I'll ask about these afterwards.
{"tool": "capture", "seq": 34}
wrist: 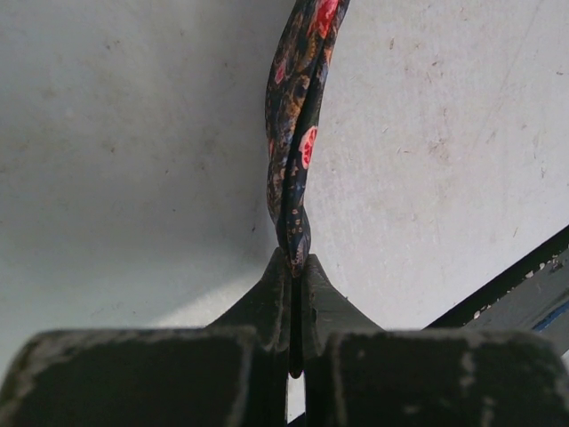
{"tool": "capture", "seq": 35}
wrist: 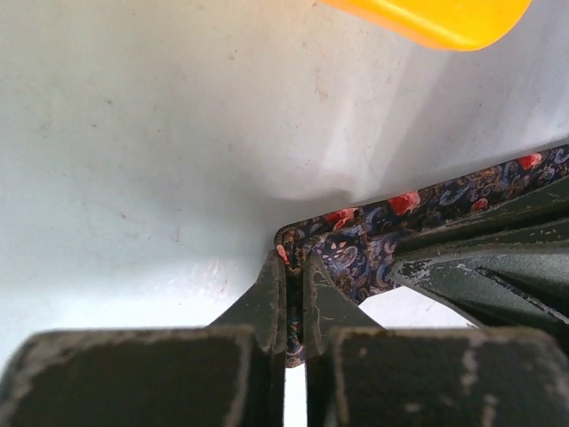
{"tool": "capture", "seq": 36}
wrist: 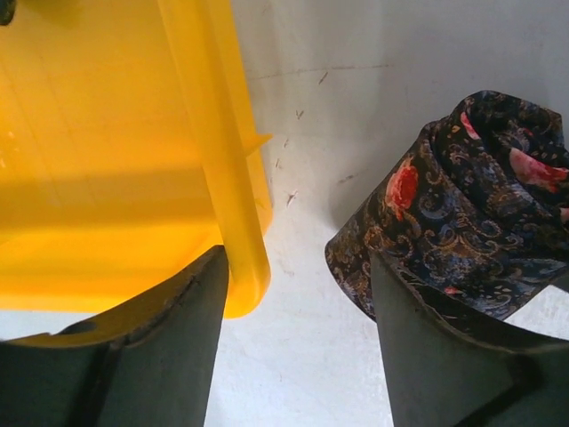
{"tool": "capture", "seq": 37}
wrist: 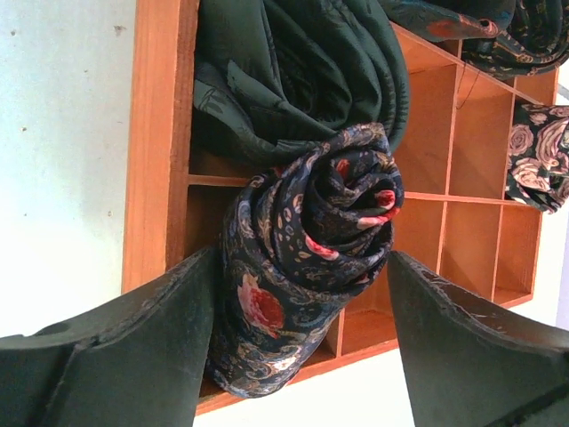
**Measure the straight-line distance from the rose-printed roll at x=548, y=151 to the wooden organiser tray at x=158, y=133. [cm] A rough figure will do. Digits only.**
27

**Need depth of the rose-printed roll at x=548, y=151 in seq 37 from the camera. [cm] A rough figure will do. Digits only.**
27

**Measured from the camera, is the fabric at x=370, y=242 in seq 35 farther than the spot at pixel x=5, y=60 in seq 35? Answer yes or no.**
yes

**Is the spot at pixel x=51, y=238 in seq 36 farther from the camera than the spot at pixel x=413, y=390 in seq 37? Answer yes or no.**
yes

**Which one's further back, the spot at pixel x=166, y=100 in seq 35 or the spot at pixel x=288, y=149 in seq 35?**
spot at pixel x=288, y=149 in seq 35

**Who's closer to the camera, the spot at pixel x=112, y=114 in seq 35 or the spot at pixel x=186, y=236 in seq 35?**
spot at pixel x=112, y=114 in seq 35

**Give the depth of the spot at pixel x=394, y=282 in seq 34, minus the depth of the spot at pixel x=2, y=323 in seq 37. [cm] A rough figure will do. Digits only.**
5

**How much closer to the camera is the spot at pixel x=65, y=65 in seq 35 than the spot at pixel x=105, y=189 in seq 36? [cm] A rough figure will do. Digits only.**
12

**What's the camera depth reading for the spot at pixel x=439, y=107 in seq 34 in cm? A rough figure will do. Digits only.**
17

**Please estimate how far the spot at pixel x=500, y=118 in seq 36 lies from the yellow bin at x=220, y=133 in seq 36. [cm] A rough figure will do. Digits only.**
9

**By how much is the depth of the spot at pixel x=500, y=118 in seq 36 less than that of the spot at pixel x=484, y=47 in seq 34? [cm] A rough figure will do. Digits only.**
5

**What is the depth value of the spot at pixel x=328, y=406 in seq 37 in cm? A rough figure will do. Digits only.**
25

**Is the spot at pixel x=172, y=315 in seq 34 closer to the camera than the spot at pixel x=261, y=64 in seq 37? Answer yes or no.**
no

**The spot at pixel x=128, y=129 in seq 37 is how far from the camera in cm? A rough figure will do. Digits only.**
16

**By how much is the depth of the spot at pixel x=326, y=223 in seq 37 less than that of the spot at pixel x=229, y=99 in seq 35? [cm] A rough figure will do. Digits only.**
2

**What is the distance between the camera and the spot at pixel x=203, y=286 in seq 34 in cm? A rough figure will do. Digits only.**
15

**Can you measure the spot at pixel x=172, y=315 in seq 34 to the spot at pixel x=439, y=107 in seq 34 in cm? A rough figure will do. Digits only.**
14

